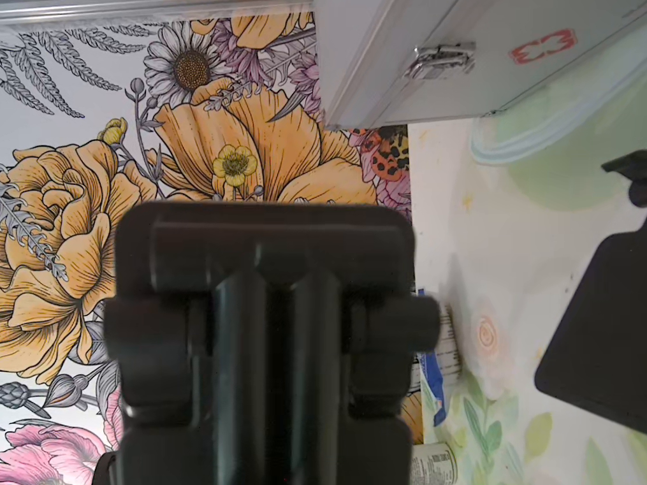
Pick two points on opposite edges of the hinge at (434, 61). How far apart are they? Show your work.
Real size ≈ 3.8 cm
Opposite edges: (409, 64), (473, 58)
Size in pixels = √((473 − 409)² + (64 − 58)²) = 64 px
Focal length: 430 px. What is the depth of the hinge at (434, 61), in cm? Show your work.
Depth = focal length × real size ÷ size in pixels = 430 × 3.8 ÷ 64 = 25.5 cm
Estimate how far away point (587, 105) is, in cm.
28.8
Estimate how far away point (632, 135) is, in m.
0.258
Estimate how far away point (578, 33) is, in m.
0.242
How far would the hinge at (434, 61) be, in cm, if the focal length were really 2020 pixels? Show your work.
Depth = focal length × real size ÷ size in pixels = 2020 × 3.8 ÷ 64 = 119.9 cm
